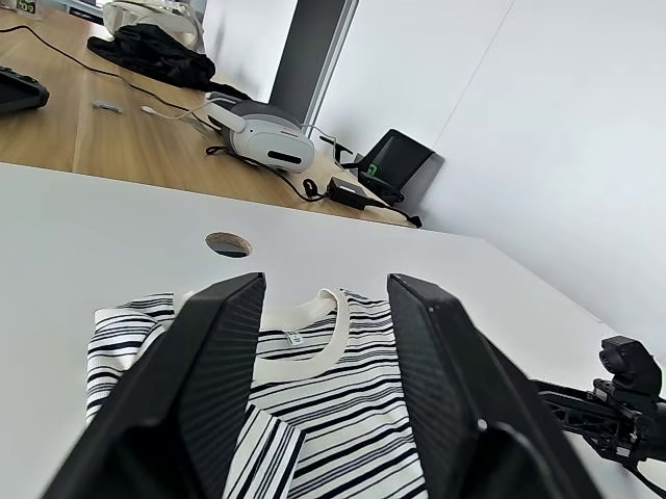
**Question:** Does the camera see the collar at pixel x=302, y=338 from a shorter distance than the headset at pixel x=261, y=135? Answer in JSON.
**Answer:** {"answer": true}

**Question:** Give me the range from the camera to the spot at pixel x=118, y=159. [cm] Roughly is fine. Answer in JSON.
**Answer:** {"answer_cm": 44}

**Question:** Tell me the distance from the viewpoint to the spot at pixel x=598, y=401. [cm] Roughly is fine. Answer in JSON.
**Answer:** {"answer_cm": 28}

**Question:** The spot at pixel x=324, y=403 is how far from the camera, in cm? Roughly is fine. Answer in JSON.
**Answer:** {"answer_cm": 23}

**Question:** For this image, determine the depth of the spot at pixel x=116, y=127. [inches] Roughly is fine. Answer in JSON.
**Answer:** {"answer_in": 21}

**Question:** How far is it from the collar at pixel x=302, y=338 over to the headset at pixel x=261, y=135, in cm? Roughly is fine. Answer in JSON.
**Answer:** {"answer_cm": 47}

